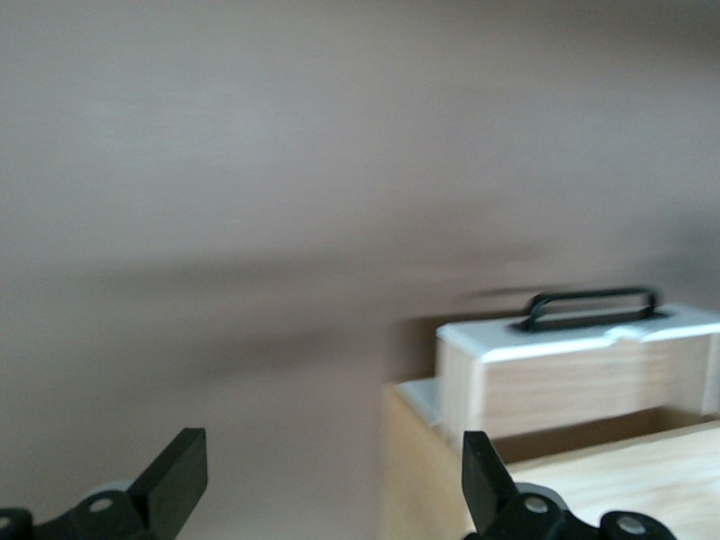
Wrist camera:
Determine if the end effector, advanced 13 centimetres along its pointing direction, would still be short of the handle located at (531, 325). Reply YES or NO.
YES.
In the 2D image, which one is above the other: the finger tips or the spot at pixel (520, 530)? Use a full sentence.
In the 2D image, the finger tips are above the spot at pixel (520, 530).
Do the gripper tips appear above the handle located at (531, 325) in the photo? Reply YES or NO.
NO.
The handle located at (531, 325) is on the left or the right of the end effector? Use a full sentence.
The side of the gripper that the handle located at (531, 325) is on is the right.
